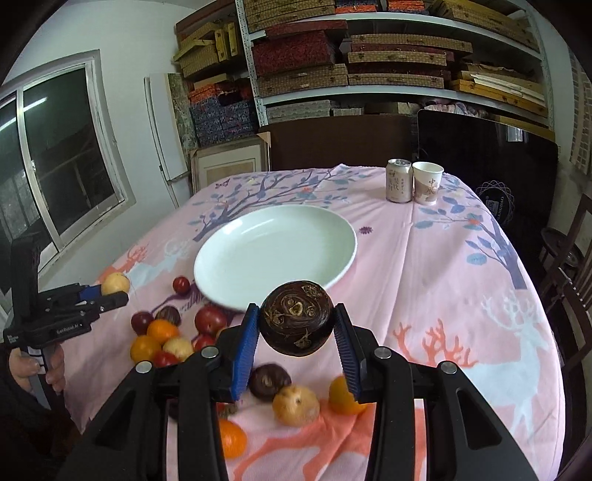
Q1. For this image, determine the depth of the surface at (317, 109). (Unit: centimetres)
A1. roughly 114.5 cm

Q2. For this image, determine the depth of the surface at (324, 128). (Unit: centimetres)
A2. roughly 115.1 cm

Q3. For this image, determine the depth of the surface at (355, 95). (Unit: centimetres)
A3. roughly 110.9 cm

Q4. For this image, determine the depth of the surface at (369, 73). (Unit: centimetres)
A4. roughly 89.2 cm

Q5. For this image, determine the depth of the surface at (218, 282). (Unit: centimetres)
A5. roughly 33.3 cm

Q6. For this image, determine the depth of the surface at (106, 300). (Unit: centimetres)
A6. roughly 17.8 cm

